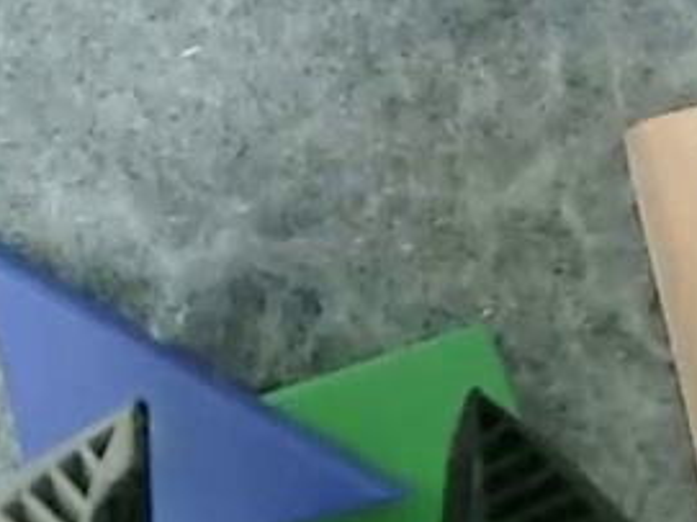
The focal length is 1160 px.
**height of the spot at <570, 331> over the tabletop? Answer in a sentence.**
It's 0.0 inches up.

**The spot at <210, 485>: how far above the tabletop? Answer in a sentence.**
Its height is 0.7 inches.

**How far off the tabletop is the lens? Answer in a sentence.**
It's 6.6 inches up.

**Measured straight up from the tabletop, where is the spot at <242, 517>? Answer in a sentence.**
It's 0.7 inches up.

